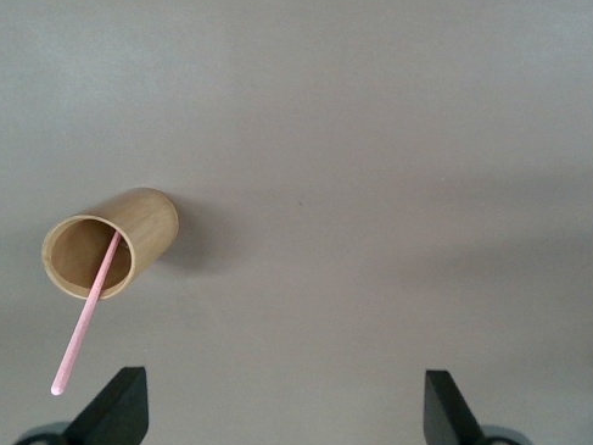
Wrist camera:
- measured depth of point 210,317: 57 cm
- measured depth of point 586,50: 46 cm
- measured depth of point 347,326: 56 cm
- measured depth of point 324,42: 48 cm
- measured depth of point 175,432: 61 cm
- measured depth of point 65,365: 38 cm
